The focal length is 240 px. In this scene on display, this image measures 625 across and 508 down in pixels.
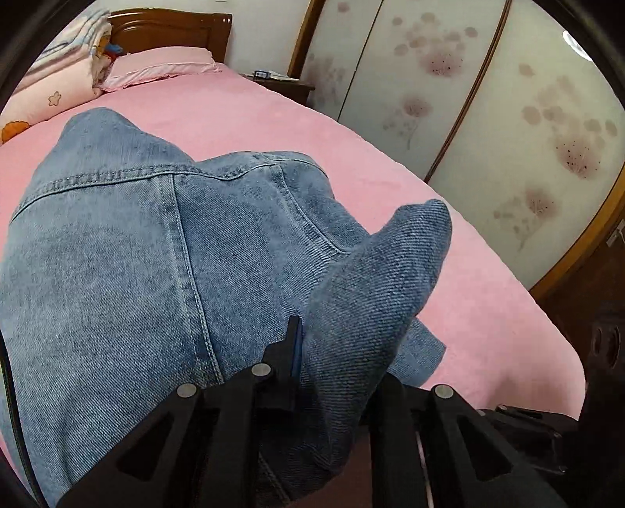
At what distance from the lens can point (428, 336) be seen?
15.3 cm

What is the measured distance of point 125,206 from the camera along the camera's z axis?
99 mm

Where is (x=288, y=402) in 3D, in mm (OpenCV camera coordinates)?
(-7, 41, 63)

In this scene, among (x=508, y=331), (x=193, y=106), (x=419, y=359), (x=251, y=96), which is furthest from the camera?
(x=251, y=96)

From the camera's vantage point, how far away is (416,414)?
62mm

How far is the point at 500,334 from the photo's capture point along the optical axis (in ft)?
0.61

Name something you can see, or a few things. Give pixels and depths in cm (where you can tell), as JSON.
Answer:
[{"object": "blue denim jacket", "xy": [117, 250]}, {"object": "pink bed", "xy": [274, 129], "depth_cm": 37.1}, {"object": "pink pillow", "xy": [164, 67]}, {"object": "sleeve", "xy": [375, 274]}]

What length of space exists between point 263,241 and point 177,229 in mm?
49

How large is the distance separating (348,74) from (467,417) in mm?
1638

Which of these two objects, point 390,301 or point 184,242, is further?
point 184,242

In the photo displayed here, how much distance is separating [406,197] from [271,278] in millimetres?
262

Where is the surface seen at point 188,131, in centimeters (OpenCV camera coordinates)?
(-19.8, -21.4, 30.8)

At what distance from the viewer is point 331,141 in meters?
0.39

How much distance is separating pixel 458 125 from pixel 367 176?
87.7cm

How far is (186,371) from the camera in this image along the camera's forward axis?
0.274ft

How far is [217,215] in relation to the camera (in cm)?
12.8

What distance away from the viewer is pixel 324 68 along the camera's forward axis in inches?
49.39

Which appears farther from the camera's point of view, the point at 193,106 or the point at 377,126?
the point at 377,126
